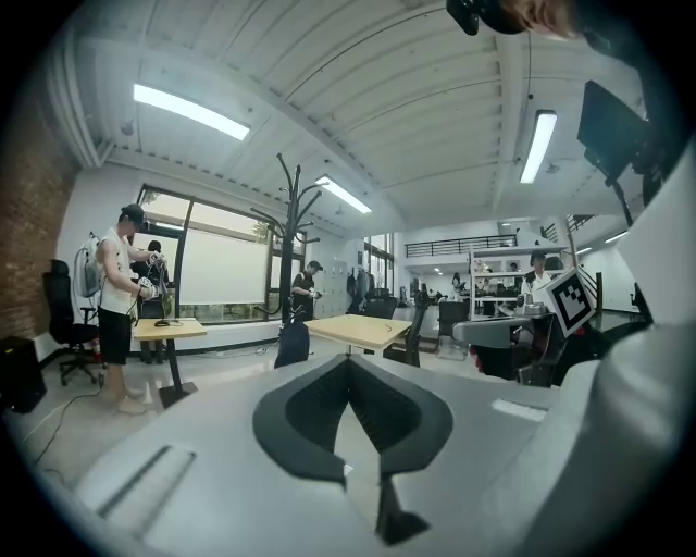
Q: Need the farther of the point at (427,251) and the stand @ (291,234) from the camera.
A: The point at (427,251), by depth.
